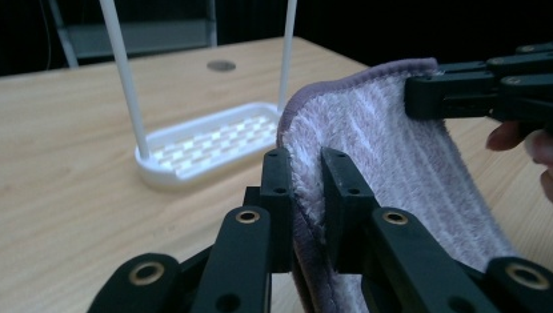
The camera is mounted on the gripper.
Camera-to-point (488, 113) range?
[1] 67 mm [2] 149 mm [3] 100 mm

2

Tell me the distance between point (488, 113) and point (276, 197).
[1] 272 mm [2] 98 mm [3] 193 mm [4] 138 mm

4

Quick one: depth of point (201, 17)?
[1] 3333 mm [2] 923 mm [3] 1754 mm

3

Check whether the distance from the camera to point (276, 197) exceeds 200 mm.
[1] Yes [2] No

2

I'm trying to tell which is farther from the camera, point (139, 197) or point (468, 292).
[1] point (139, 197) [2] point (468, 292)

1

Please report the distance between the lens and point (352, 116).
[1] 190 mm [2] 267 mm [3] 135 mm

3

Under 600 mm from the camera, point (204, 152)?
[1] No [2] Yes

2

